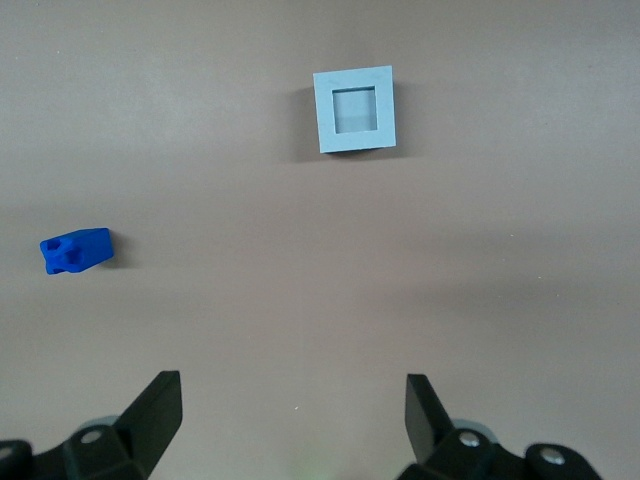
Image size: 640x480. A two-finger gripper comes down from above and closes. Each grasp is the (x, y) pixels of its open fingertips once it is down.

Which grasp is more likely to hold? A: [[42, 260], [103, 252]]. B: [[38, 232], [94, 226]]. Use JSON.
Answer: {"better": "A", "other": "slips"}

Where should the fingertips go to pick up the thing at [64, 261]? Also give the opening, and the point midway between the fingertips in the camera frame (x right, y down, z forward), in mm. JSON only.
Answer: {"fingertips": [[65, 224], [76, 279]], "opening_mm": 75, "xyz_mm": [-338, 16, 509]}

